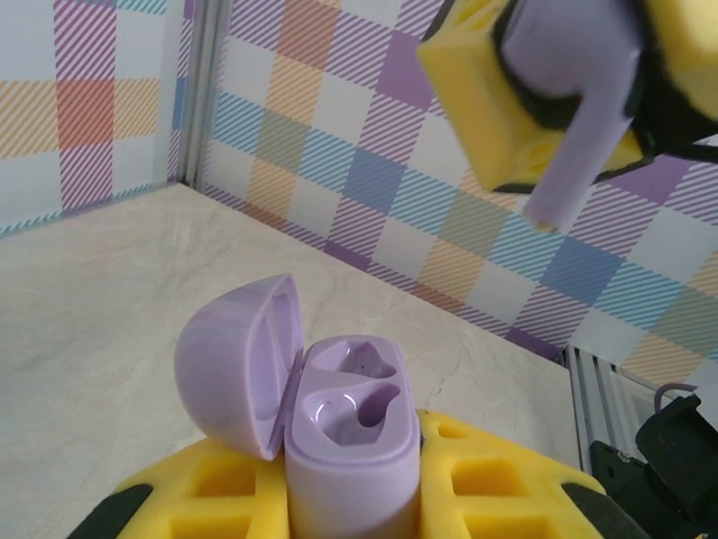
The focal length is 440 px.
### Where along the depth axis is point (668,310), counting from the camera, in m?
Approximately 0.645 metres.

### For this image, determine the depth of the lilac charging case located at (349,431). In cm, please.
Approximately 6.8 centimetres.

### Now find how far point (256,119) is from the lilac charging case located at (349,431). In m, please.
Approximately 0.769 metres.

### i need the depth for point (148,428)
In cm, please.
Approximately 37.1 centimetres.

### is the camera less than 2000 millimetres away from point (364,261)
Yes.

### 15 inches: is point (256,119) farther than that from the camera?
Yes.

